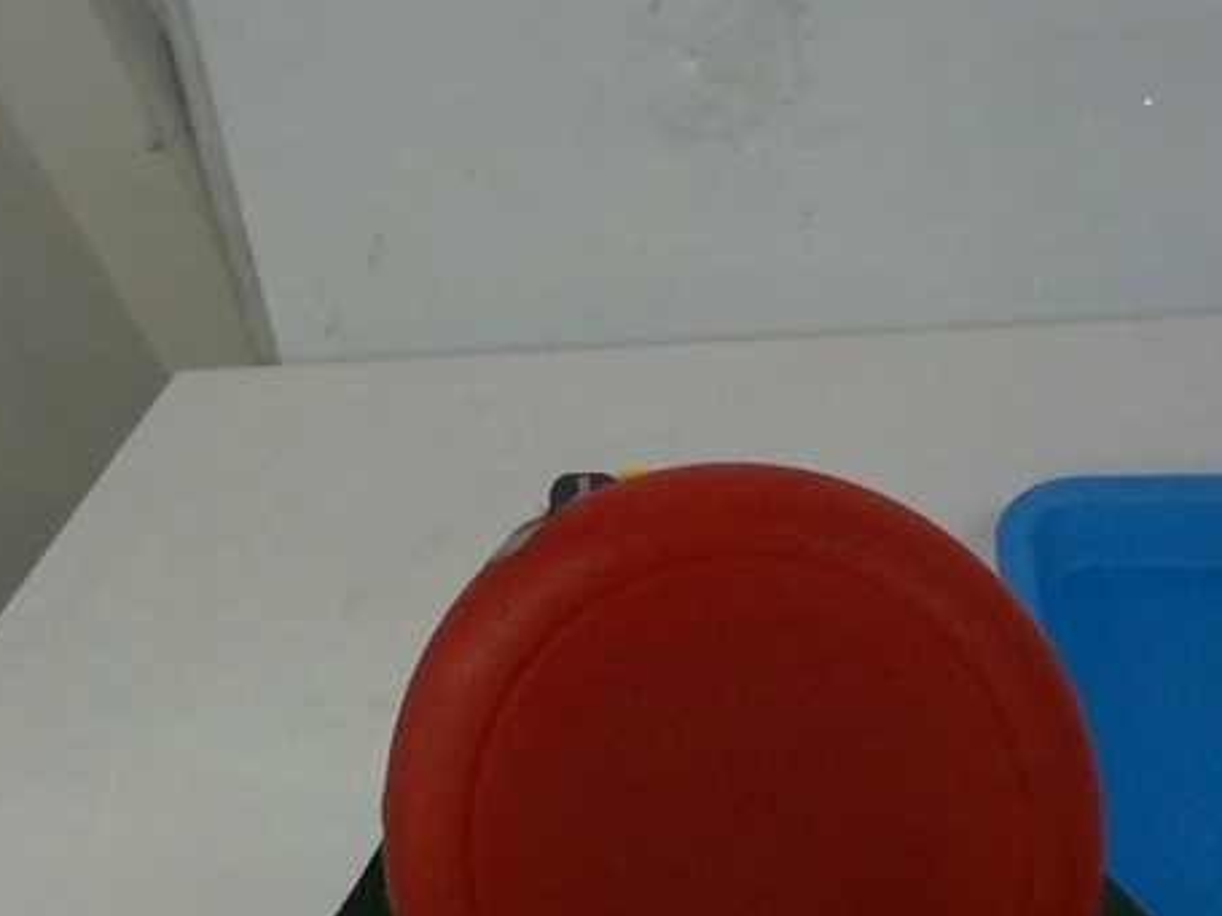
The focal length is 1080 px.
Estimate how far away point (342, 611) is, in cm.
53.1
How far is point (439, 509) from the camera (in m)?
0.572
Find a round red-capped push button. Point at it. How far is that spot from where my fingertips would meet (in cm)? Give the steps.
Where the fingertips would meet: at (678, 671), depth ≈ 10.0 cm
Round red-capped push button: at (745, 761), depth ≈ 6.2 cm
Forward = object depth − fingertip depth = 6.2 − 10.0 = -3.8 cm
Right of the fingertips ≈ 0.1 cm
Down from the fingertips ≈ -0.3 cm
Straight-line distance = √(forward² + right² + down²) = √((-3.8)² + 0.1² + (-0.3)²) = 3.8 cm
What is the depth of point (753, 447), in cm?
55.1
